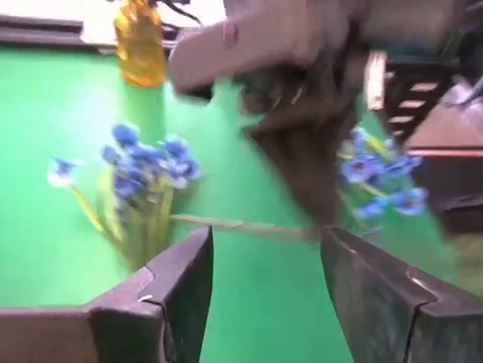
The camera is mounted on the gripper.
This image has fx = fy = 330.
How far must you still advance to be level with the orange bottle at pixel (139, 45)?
Close to 36.7 cm.
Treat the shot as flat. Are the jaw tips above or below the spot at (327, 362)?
In the shot, the jaw tips are above the spot at (327, 362).
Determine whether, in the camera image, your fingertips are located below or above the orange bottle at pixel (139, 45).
The fingertips appear below the orange bottle at pixel (139, 45) in the camera image.
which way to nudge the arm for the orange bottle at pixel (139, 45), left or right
Left, that's it.
